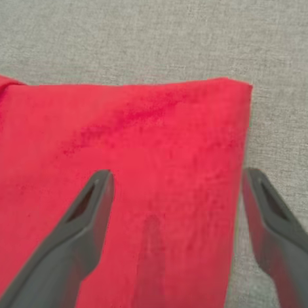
Input: How much distance separates the camera from the garment seen at x=60, y=159? A rough figure will do.
Output: 18 cm
Input: How much distance separates the camera from point x=42, y=276? A rough figure will do.
Output: 7 cm
Input: How much distance separates the camera from point x=198, y=120? A rough figure will do.
Output: 17 cm
Input: How much distance separates the camera from point x=60, y=78? A rough figure will do.
Output: 24 cm
Input: How much distance separates the camera from point x=217, y=112? A rough figure will do.
Output: 17 cm
Input: How much distance separates the camera from point x=56, y=196? A rough figure will do.
Output: 18 cm
